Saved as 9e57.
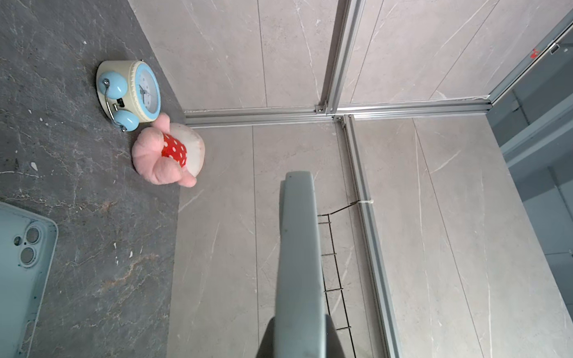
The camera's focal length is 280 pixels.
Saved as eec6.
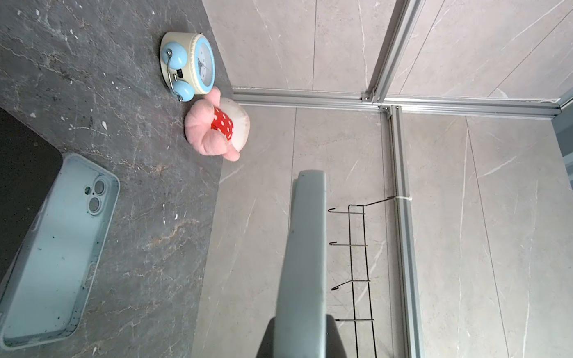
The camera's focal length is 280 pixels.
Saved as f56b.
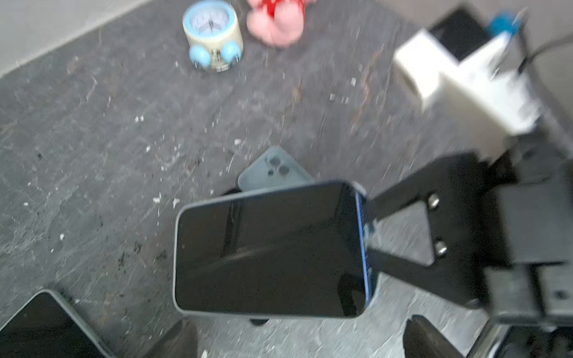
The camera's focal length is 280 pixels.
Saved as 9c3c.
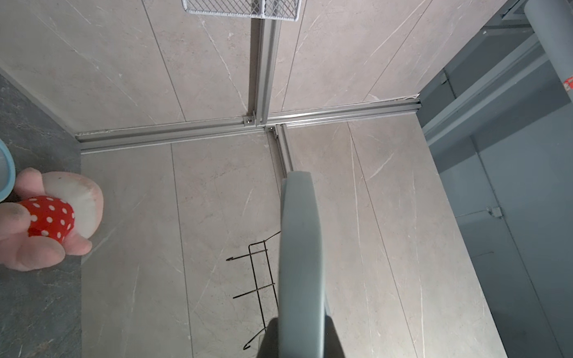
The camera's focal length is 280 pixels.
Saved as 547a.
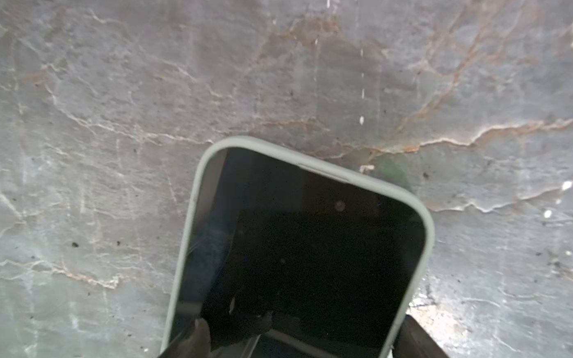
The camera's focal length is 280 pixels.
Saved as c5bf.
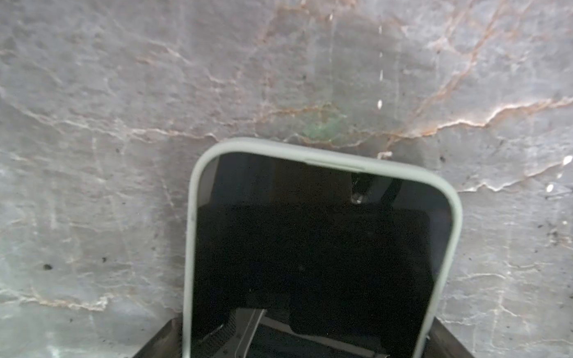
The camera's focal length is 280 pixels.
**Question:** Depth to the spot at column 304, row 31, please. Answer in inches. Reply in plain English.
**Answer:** From the lens, the spot at column 304, row 31 is about 2.9 in away.

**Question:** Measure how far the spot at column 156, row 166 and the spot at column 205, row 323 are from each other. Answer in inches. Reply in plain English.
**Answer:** A straight line from the spot at column 156, row 166 to the spot at column 205, row 323 would be 1.8 in long.

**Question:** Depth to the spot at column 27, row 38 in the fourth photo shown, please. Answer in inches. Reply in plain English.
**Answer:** Looking through the camera, the spot at column 27, row 38 in the fourth photo shown is about 17.0 in away.

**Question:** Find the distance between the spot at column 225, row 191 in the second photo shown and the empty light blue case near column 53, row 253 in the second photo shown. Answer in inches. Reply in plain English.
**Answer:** Between the spot at column 225, row 191 in the second photo shown and the empty light blue case near column 53, row 253 in the second photo shown, the distance is 19.6 in.

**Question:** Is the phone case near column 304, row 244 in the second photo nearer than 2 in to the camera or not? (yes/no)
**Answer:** no

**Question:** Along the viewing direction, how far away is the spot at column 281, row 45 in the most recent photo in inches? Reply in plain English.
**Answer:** The depth of the spot at column 281, row 45 in the most recent photo is 3.0 in.

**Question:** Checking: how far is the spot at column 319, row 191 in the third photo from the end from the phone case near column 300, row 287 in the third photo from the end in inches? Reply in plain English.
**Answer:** Straight-line distance, the spot at column 319, row 191 in the third photo from the end to the phone case near column 300, row 287 in the third photo from the end: 27.3 in.

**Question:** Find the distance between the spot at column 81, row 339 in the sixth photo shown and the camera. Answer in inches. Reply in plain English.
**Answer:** The z-distance from the camera to the spot at column 81, row 339 in the sixth photo shown is 3.8 in.

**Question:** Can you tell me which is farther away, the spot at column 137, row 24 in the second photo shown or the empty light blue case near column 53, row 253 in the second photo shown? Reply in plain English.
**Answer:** Seen from the camera, of the spot at column 137, row 24 in the second photo shown and the empty light blue case near column 53, row 253 in the second photo shown the further one is the spot at column 137, row 24 in the second photo shown.

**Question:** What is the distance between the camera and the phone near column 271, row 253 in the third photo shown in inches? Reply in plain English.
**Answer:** The distance from the camera to the phone near column 271, row 253 in the third photo shown is 7.0 in.

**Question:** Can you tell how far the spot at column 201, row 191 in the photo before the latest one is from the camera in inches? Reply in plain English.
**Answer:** The distance from the camera to the spot at column 201, row 191 in the photo before the latest one is 3.5 in.

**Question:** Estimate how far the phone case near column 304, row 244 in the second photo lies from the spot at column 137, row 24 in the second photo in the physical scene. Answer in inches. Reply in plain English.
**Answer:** The direct distance between the spot at column 137, row 24 in the second photo and the phone case near column 304, row 244 in the second photo works out to 15.5 in.

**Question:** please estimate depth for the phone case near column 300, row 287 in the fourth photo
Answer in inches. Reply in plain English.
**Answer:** The phone case near column 300, row 287 in the fourth photo lies at roughly 2.6 in from the camera.

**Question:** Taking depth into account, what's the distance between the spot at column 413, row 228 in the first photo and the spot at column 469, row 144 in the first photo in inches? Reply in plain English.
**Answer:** The estimated distance from the spot at column 469, row 144 in the first photo to the spot at column 413, row 228 in the first photo is 13.2 in.

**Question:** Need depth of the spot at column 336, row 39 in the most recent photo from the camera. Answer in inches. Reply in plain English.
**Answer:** The z-distance from the camera to the spot at column 336, row 39 in the most recent photo is 2.9 in.

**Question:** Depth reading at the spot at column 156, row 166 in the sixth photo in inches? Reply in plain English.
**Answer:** The estimated depth of the spot at column 156, row 166 in the sixth photo from the camera is 3.3 in.

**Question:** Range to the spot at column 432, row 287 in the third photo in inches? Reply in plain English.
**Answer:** The depth of the spot at column 432, row 287 in the third photo is 5.0 in.

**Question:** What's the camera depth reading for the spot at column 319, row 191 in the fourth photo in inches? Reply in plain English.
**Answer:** The estimated depth of the spot at column 319, row 191 in the fourth photo from the camera is 29.7 in.

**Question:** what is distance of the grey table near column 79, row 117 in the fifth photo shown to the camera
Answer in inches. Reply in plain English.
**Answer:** The estimated depth of the grey table near column 79, row 117 in the fifth photo shown from the camera is 3.7 in.

